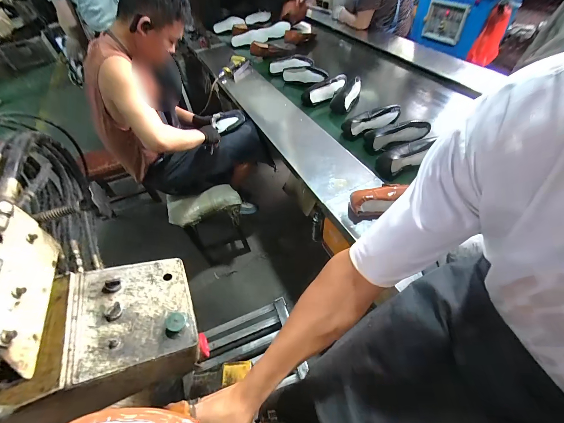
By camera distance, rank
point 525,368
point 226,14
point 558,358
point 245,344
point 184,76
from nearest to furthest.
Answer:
point 558,358
point 525,368
point 245,344
point 226,14
point 184,76

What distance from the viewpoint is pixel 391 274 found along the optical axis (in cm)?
32.0

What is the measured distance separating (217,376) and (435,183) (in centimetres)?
92.7

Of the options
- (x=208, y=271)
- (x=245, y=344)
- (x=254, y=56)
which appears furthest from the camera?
(x=254, y=56)

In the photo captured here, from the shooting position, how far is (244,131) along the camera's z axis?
113.2 centimetres

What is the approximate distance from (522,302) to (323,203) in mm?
564

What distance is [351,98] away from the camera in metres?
1.203

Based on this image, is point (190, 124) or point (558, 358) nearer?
point (558, 358)

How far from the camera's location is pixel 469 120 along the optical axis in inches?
9.04

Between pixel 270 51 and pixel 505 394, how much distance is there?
1828mm

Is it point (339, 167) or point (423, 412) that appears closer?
point (423, 412)

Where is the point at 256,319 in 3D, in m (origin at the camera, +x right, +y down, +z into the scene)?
(-0.108, 0.454, 1.051)

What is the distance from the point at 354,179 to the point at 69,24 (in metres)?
1.859

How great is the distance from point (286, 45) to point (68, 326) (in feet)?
6.356

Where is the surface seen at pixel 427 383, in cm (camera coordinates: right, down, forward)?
(24.3, 28.8, 41.9)

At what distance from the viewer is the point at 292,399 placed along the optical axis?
481 mm

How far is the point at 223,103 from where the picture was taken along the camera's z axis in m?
2.185

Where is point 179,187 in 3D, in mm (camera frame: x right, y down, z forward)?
(-490, -116, 1199)

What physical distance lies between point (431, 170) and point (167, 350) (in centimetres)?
56.3

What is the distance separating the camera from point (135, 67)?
0.804m

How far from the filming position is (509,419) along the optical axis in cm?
36.1

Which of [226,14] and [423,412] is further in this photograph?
[226,14]

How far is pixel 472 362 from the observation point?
1.343 ft
